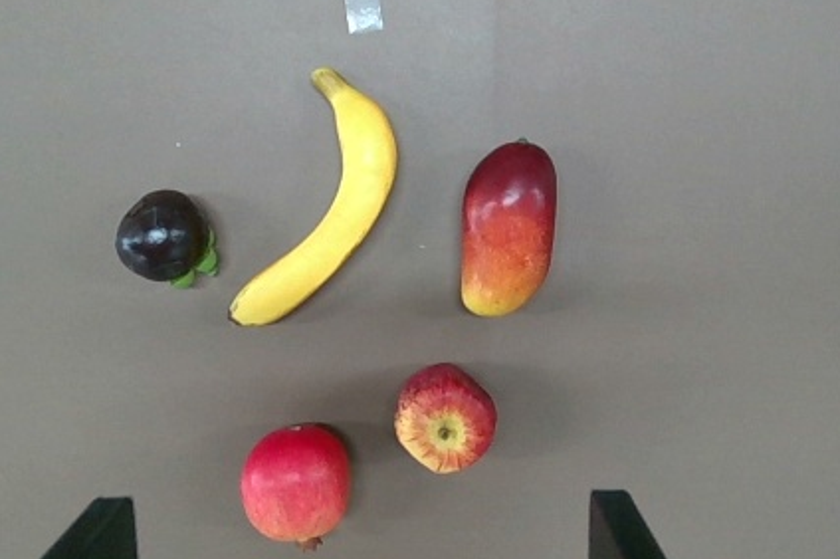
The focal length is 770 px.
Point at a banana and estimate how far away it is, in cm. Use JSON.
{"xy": [357, 207], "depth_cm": 52.3}
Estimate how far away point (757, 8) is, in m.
0.538
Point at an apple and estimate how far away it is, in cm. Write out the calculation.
Pixel: (446, 417)
Opposite edges: (406, 382), (482, 457)
Size in pixels = √((482 - 406)² + (457 - 382)²) = 107 px
Actual size ≈ 7.2 cm
Distance = focal length × actual size / size in pixels = 770 × 7.2 / 107 = 51.8 cm
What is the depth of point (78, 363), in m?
0.573
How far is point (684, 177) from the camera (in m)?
0.553
